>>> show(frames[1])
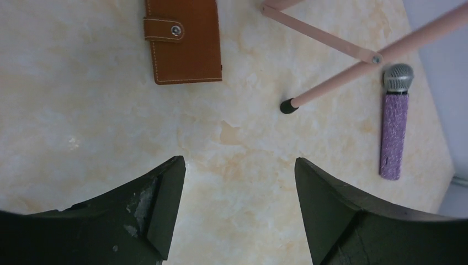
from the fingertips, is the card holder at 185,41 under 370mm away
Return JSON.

{"answer": true}

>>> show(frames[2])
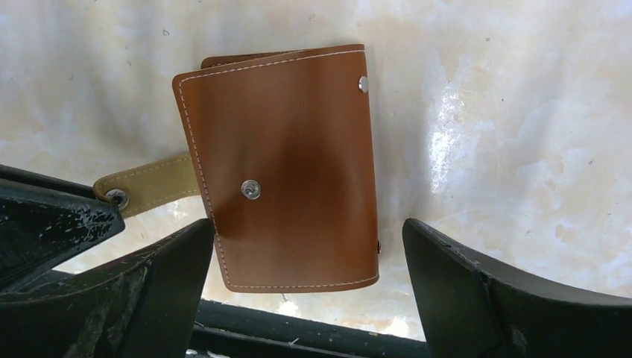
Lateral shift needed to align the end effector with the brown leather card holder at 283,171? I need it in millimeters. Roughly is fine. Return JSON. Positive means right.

{"right_mm": -10}

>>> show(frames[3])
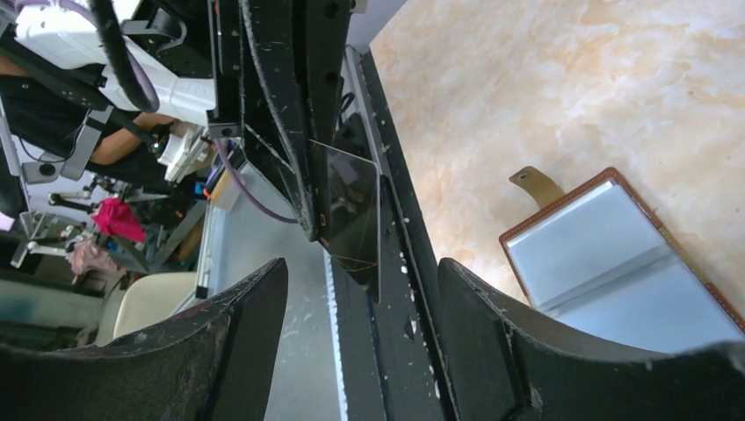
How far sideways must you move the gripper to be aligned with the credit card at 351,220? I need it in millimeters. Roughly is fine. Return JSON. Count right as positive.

{"right_mm": -5}

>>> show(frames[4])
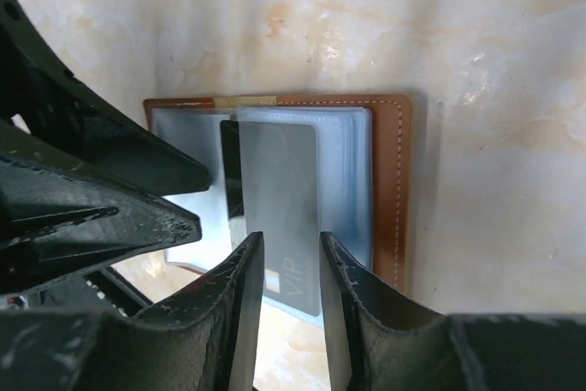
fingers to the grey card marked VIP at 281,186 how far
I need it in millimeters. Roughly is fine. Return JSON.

{"answer_mm": 25}

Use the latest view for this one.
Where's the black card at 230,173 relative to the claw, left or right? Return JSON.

{"answer": "left"}

